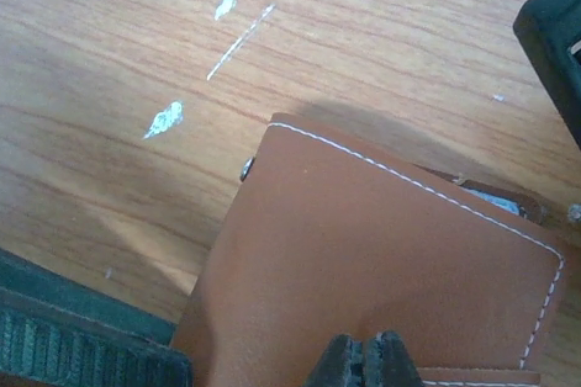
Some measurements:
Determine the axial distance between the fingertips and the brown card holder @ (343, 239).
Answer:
Still 21 millimetres.
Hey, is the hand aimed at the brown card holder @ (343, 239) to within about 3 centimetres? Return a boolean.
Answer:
True
